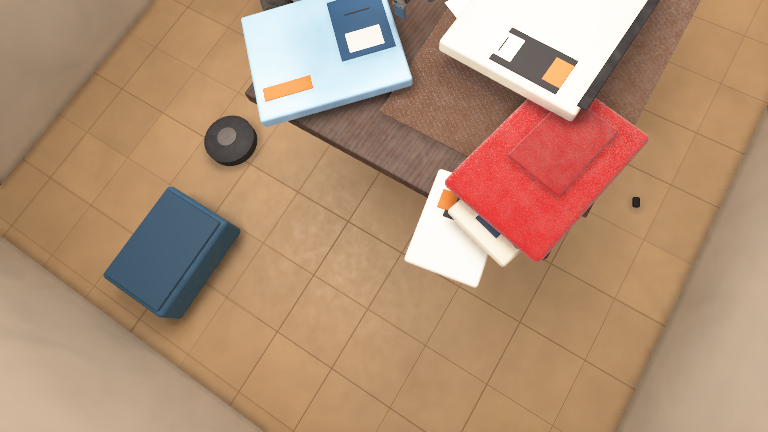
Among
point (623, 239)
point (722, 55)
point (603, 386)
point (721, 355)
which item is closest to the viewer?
point (721, 355)

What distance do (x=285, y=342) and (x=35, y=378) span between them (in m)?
0.916

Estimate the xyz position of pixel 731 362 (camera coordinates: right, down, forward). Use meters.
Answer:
(1.068, 0.450, 1.372)

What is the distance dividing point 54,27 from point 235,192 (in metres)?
1.207

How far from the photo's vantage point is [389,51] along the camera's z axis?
1428mm

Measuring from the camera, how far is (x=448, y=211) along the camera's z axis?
4.139 feet

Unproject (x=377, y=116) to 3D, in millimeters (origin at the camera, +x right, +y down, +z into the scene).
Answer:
(-21, -318, 1429)

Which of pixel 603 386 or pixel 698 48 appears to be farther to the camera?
pixel 698 48

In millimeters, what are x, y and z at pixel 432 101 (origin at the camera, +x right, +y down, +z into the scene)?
(154, -363, 1416)

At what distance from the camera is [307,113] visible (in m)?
1.428

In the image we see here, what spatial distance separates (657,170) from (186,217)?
216.7 centimetres

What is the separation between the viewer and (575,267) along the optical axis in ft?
6.520

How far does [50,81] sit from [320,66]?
70.17 inches

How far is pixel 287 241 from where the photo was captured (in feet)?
7.020

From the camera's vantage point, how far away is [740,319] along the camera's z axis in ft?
4.732

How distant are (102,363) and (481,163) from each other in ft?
5.003

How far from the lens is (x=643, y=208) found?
2030 millimetres

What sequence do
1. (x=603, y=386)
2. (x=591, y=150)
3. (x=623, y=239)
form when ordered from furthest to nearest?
(x=623, y=239), (x=603, y=386), (x=591, y=150)

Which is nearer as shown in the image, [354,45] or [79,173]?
[354,45]

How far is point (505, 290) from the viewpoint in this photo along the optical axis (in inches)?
78.26

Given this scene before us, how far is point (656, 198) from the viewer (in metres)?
2.037

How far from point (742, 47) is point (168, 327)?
3080 mm

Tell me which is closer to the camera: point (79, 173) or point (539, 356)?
point (539, 356)
